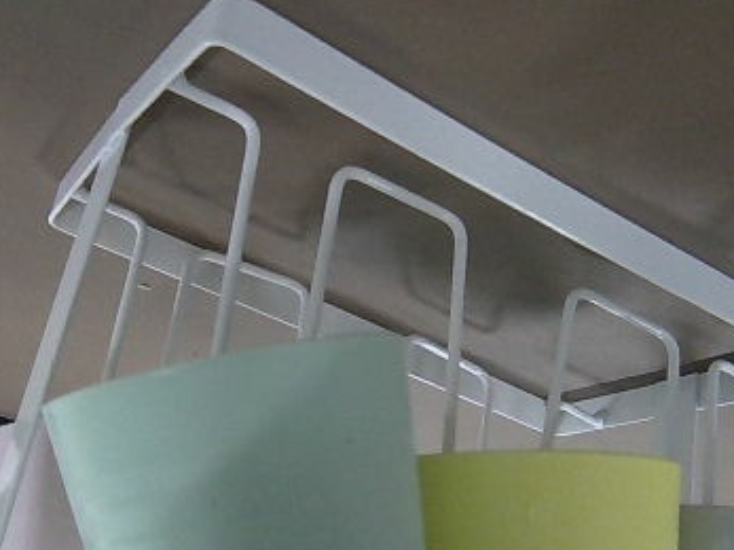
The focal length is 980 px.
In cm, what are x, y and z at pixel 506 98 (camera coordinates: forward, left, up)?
(23.9, -3.3, 4.2)

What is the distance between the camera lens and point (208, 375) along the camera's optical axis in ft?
0.555

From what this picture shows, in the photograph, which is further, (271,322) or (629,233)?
(271,322)

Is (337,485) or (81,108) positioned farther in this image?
(81,108)

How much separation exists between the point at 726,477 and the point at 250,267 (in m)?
0.265

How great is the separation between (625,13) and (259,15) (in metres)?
0.079

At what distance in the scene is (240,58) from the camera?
0.244m

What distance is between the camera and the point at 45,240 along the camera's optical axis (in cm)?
36.4

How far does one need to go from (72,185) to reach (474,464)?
0.154 metres

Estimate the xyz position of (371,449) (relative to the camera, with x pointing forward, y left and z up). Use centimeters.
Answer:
(18.1, -0.1, -3.2)

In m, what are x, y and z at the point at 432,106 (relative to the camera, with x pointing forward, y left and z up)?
(0.247, -0.016, 0.041)

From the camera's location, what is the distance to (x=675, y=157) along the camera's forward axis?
0.814 ft

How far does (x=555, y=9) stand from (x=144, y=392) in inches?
4.55

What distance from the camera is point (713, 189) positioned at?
0.843 feet

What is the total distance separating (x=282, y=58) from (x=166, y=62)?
3.4cm

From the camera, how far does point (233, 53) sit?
24.2 centimetres

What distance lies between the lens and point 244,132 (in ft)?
0.897

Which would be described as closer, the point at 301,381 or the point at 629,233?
the point at 301,381

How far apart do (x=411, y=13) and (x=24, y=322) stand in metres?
0.299

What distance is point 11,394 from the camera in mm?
569

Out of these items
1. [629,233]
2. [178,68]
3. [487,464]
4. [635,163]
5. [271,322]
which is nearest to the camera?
[487,464]

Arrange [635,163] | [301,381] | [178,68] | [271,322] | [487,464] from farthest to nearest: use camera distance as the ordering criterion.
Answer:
[271,322]
[635,163]
[178,68]
[487,464]
[301,381]

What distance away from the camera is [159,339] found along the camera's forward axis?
43.9 centimetres
